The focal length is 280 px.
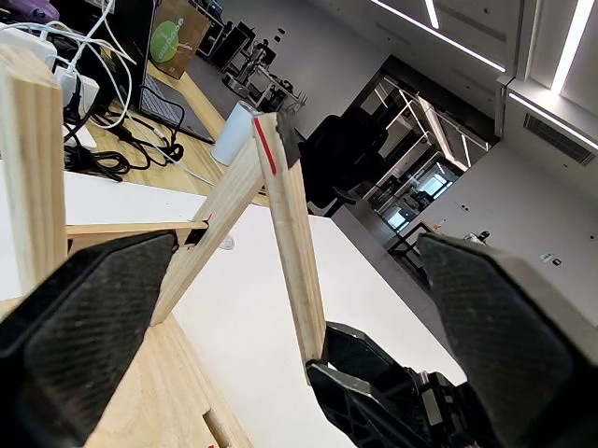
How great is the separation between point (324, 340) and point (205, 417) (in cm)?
19.6

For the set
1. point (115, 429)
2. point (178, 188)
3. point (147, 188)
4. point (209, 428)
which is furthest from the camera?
point (178, 188)

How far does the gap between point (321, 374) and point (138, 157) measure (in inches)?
22.77

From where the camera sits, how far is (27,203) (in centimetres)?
14.0

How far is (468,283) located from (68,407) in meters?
0.08

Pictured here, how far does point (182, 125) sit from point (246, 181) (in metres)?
0.66

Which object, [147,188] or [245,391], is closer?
[245,391]

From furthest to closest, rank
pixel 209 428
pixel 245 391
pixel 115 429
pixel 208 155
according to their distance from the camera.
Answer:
pixel 208 155 → pixel 245 391 → pixel 209 428 → pixel 115 429

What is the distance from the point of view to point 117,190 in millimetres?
443

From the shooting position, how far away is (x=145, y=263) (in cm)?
7.2

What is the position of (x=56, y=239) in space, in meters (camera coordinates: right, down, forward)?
(-0.137, 0.005, 0.162)

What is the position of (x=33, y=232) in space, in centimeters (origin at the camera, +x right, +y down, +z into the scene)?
(-14.1, 0.1, 15.0)

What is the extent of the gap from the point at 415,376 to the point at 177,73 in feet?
4.51

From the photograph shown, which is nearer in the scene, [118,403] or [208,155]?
[118,403]

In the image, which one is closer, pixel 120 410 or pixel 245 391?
pixel 120 410

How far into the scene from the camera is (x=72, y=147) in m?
0.42

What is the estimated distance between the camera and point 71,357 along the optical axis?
0.159ft

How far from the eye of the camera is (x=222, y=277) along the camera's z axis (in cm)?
45.6

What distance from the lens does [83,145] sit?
44.3cm

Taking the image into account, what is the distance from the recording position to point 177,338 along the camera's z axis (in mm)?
299

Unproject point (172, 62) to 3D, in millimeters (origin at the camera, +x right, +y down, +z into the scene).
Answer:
(-499, -677, 1137)

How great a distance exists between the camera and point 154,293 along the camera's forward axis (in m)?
0.08

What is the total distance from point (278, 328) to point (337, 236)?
610mm
